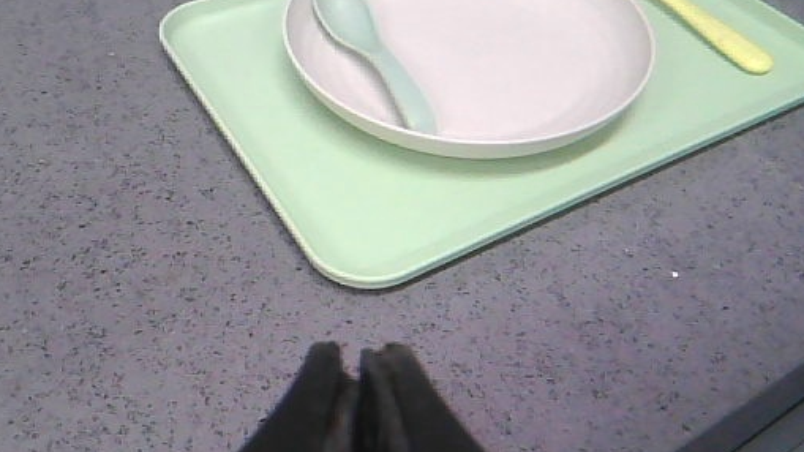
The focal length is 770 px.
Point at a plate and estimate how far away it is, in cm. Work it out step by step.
Position in the image: (525, 48)
Opposite edges: (286, 45), (653, 45)
Size in the image = 653 - 286 = 367 px
Actual size: about 21.8 cm
Depth = focal length * actual size / size in the image = 770 * 21.8 / 367 = 45.7 cm
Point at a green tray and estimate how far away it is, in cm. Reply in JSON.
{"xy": [378, 214], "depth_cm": 39.8}
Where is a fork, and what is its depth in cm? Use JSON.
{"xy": [733, 45], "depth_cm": 50.3}
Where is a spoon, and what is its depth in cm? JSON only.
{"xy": [340, 3], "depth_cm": 49.8}
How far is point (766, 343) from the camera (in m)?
0.356
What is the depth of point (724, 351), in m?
0.352
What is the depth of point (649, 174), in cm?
43.0
